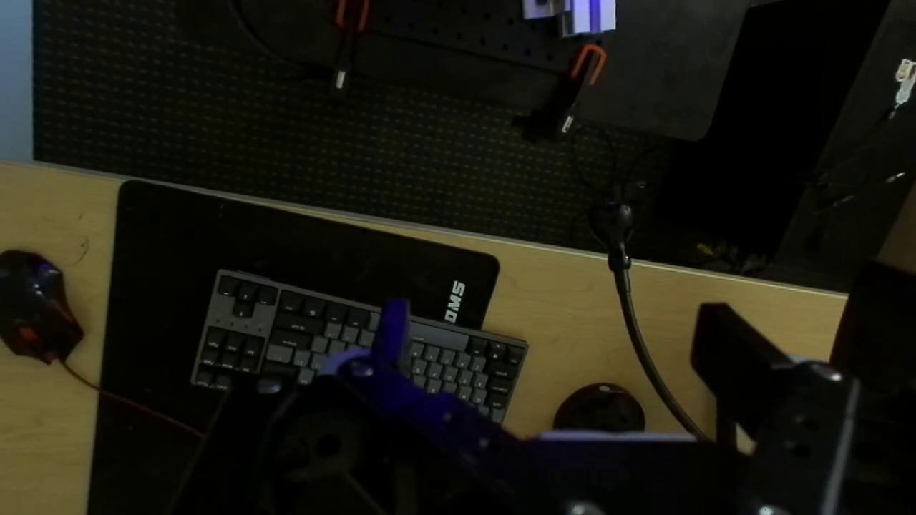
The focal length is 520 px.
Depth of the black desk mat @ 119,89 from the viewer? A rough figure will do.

The black desk mat @ 119,89 sits about 109 centimetres away.

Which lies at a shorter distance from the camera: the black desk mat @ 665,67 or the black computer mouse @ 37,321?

The black computer mouse is closest.

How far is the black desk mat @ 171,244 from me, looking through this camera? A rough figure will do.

It's 54 centimetres away.

